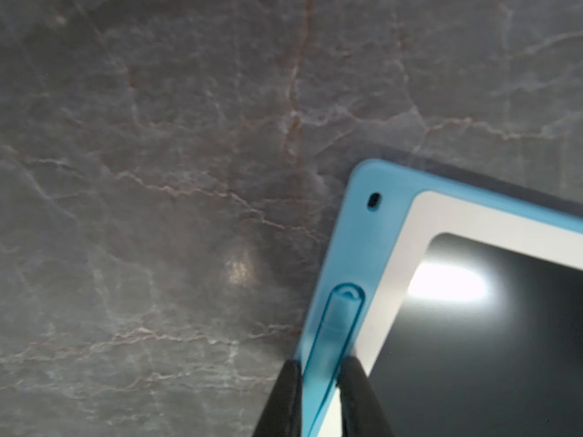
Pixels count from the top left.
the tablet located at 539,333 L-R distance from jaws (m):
right by 0.07
